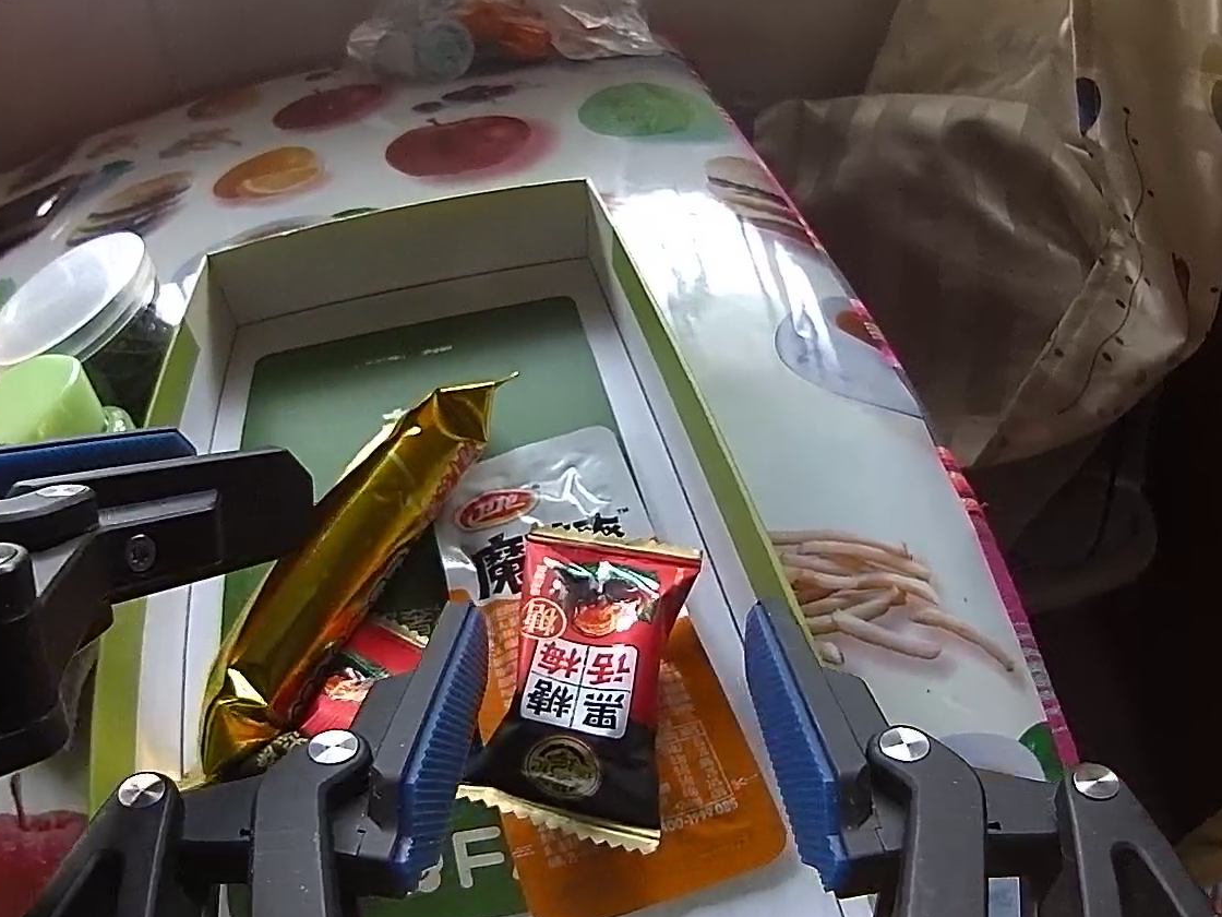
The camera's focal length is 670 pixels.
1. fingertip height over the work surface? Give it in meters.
0.024 meters.
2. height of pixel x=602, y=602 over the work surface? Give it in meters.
0.020 meters.
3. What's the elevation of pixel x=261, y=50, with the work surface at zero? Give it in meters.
0.026 meters.
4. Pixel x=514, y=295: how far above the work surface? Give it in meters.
0.000 meters.
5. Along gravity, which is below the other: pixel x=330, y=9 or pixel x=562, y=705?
Pixel x=562, y=705.
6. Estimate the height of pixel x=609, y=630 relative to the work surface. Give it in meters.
0.021 meters.
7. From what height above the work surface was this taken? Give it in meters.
0.145 meters.
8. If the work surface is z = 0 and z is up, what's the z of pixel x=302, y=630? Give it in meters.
0.020 meters.
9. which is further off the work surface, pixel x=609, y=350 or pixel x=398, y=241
Pixel x=398, y=241.
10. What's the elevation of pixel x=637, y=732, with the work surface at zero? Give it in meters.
0.021 meters.
